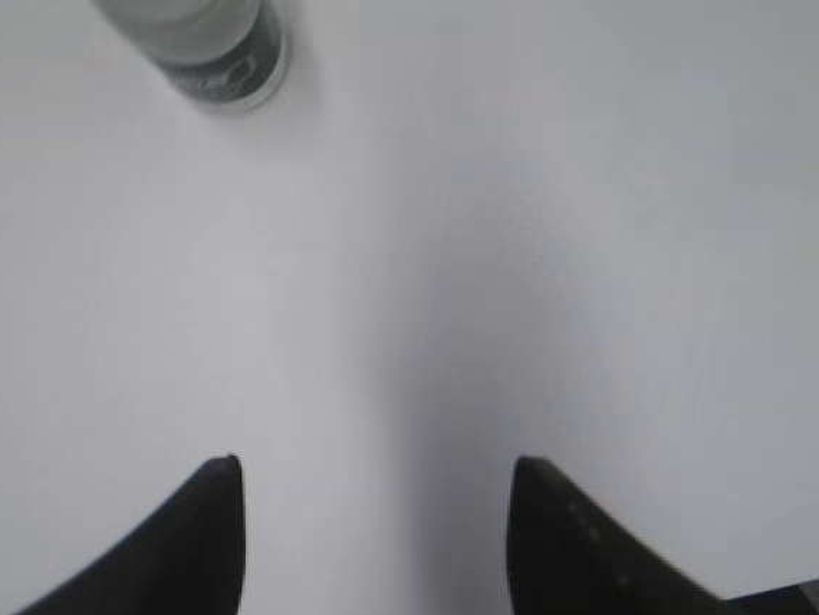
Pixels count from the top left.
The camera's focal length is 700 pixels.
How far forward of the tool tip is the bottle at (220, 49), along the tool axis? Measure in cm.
The bottle at (220, 49): 18.2 centimeters.
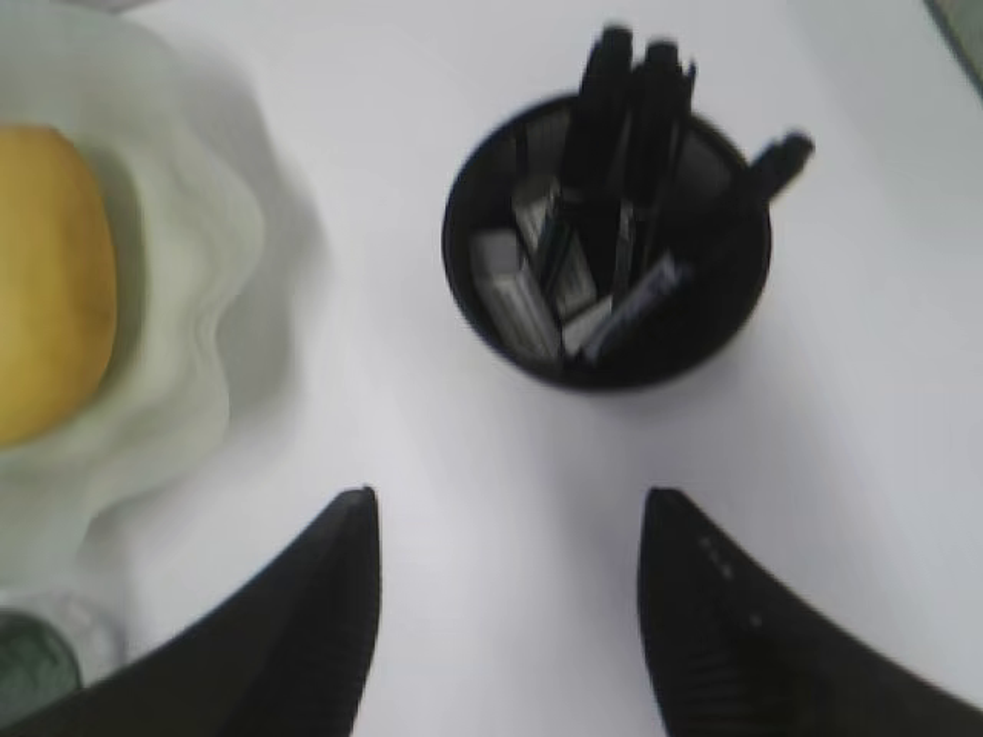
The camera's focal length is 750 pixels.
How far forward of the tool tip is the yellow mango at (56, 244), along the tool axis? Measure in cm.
The yellow mango at (56, 244): 15.0 centimeters.
